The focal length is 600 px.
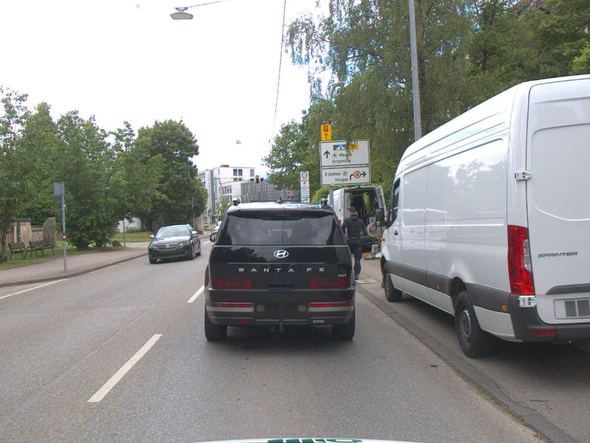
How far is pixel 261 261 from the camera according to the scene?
6648 millimetres

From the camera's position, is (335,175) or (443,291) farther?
(335,175)

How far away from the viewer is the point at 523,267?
5235 mm

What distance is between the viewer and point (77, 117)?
1251 inches

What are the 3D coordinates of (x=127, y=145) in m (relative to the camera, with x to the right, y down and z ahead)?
(-10.33, -4.45, 36.38)

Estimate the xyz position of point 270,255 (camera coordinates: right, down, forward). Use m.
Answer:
(-0.27, 0.37, 6.71)

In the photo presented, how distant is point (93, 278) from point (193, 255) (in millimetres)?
6581

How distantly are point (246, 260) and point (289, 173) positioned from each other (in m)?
56.5

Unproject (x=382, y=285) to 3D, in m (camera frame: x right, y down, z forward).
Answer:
(1.93, 1.35, 13.26)

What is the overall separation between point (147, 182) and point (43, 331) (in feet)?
93.8

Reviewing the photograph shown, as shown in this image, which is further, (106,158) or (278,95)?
(106,158)

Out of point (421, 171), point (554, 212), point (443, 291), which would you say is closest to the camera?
point (554, 212)

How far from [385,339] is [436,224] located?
154 centimetres

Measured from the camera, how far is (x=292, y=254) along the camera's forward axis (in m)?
6.52

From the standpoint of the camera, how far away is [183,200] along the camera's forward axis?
6040cm

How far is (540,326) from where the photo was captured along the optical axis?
5.11m

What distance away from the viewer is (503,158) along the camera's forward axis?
5.55 meters

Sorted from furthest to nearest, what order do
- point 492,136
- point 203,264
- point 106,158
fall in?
point 106,158 > point 203,264 > point 492,136

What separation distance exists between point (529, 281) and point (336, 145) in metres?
19.3

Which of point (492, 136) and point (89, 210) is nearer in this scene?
point (492, 136)

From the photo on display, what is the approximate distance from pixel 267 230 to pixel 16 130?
17759 mm

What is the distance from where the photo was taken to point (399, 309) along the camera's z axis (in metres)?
9.90

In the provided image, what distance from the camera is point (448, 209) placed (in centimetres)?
710
